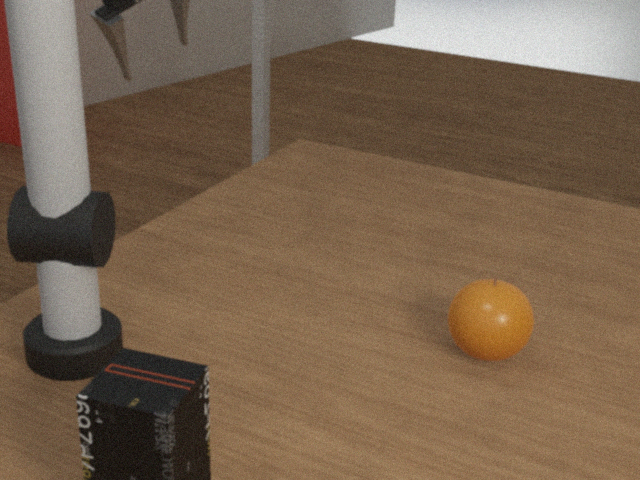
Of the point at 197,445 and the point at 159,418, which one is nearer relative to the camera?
the point at 159,418

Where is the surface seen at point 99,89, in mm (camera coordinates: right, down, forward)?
(-989, -675, 4102)

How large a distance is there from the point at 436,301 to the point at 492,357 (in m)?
0.145

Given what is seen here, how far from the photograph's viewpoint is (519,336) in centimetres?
87.2

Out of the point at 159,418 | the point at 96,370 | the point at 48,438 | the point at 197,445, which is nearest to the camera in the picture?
the point at 159,418

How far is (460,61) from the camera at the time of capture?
16.529 ft

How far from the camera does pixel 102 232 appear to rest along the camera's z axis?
0.824 meters

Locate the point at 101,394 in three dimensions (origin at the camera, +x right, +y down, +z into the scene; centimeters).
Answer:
(-15.1, 10.7, 63.1)

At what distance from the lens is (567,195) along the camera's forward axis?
131.7 centimetres

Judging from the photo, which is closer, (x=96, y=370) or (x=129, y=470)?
(x=129, y=470)

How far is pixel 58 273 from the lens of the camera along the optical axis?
82.1 centimetres

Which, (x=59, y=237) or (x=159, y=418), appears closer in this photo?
(x=159, y=418)

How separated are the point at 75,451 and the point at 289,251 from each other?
0.427 metres

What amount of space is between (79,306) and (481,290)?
0.379m

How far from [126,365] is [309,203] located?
62.2cm

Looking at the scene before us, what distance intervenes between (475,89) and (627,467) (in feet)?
12.831

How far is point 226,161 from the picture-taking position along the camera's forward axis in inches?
137.06

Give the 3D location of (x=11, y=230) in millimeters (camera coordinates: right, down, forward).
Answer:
(-270, -8, 799)

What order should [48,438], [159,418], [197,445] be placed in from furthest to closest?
[48,438] > [197,445] > [159,418]

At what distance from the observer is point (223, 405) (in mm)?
825

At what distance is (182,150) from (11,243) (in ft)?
9.213

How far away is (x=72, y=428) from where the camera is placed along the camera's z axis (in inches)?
30.98

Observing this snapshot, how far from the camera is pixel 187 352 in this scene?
903 mm
